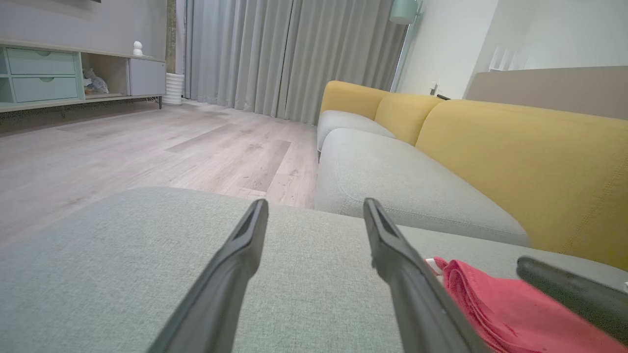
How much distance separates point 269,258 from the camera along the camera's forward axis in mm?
272

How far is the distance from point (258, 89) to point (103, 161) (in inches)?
99.96

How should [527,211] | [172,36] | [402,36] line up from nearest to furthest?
1. [527,211]
2. [172,36]
3. [402,36]

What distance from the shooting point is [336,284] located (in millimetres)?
254

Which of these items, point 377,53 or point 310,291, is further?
point 377,53

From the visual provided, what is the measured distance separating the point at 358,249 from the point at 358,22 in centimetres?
356.9

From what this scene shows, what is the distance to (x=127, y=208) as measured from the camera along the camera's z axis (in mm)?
328

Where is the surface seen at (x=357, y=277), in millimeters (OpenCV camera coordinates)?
(49, 101, 268)

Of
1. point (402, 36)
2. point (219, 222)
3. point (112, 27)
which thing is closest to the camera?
point (219, 222)

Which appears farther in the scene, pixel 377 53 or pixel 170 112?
pixel 377 53

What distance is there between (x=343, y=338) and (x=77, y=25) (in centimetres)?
275.3

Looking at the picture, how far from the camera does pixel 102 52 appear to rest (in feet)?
5.547

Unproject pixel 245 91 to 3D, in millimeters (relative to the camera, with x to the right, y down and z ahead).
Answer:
(-974, -1354, 3394)

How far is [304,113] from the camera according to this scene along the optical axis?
3503mm

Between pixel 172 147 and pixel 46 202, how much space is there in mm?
799

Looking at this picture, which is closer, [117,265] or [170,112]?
[117,265]

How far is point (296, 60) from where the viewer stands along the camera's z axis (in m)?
3.239

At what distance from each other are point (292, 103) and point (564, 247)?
10.834 ft

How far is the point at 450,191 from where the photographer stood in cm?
70.3

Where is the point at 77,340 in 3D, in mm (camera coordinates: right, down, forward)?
(-170, 110, 161)

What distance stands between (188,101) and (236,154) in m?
2.106

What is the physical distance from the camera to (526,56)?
1.470 meters

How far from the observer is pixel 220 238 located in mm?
293
